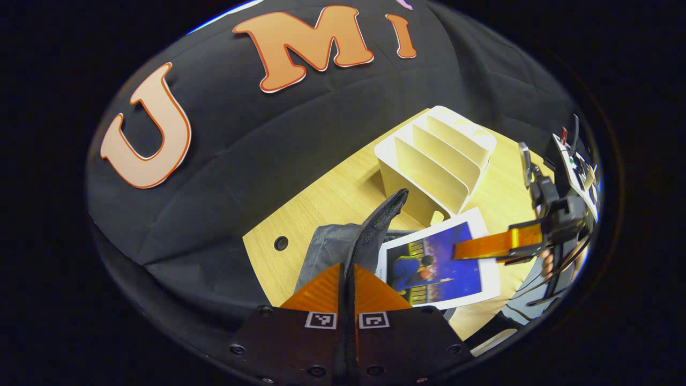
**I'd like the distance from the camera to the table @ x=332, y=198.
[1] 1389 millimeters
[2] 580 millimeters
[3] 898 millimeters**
[2] 580 millimeters

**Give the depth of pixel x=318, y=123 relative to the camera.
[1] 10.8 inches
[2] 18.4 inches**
[2] 18.4 inches

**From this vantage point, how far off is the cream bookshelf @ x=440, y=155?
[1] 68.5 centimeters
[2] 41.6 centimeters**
[2] 41.6 centimeters

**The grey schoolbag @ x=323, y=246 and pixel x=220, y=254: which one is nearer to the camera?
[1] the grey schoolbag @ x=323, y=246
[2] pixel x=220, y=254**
[1] the grey schoolbag @ x=323, y=246

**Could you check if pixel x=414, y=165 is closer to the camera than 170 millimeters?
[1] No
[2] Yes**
[1] No

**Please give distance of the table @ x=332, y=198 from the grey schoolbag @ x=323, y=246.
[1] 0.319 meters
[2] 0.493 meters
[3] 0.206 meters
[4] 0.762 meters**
[3] 0.206 meters

